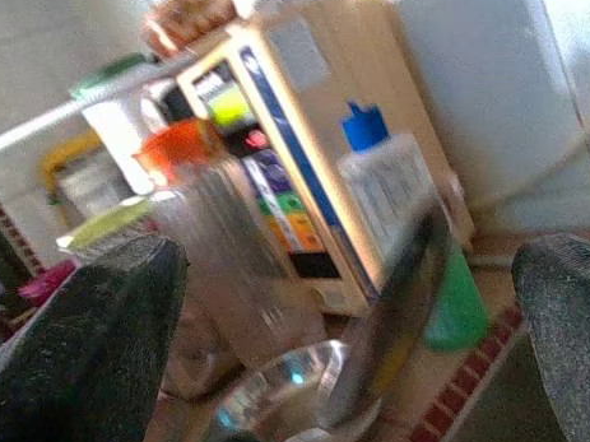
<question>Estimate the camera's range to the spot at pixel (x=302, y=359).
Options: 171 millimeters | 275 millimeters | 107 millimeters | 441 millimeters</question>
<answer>441 millimeters</answer>
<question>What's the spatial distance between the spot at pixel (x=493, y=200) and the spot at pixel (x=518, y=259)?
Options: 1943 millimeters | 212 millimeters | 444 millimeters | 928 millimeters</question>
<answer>444 millimeters</answer>
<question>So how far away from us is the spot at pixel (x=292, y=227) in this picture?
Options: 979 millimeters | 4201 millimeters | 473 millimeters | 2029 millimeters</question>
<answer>473 millimeters</answer>
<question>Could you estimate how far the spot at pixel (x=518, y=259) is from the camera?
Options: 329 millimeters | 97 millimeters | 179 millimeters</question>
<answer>97 millimeters</answer>
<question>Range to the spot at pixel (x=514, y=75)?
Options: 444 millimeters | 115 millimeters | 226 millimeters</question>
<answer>444 millimeters</answer>
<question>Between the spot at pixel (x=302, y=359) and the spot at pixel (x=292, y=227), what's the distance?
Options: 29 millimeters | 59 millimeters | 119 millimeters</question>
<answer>119 millimeters</answer>
